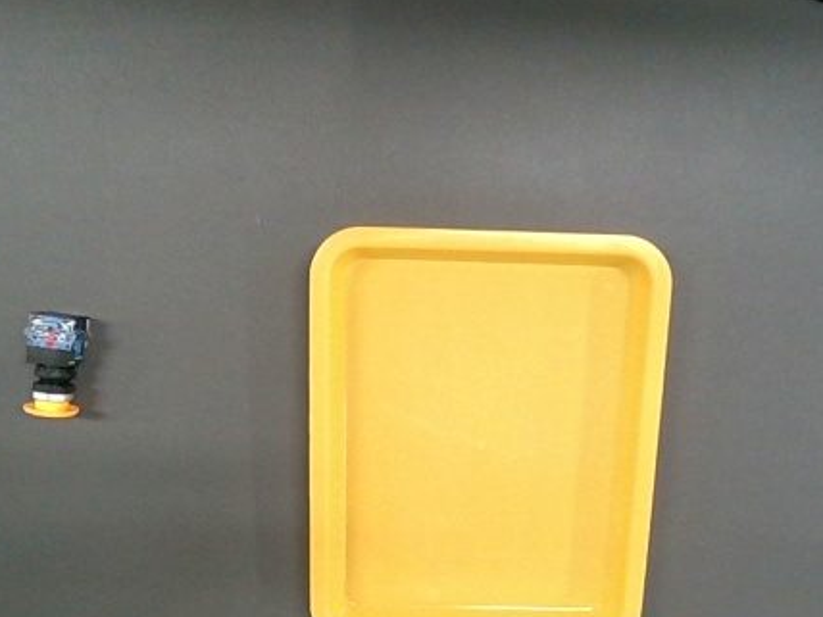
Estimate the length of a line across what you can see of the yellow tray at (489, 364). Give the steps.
True size ≈ 26.4 cm
Edge pixels: (311, 436), (655, 447)
Size in pixels = √((655 − 311)² + (447 − 436)²) = 344 px
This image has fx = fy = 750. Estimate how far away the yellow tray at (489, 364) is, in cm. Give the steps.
Depth = focal length × true size / size in pixels = 750 × 26.4 / 344 = 57.6 cm
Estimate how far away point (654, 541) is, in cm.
61.5
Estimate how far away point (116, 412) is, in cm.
59.2
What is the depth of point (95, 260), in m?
0.569
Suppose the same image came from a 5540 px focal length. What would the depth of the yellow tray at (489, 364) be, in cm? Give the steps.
Depth = focal length × true size / size in pixels = 5540 × 26.4 / 344 = 425.2 cm
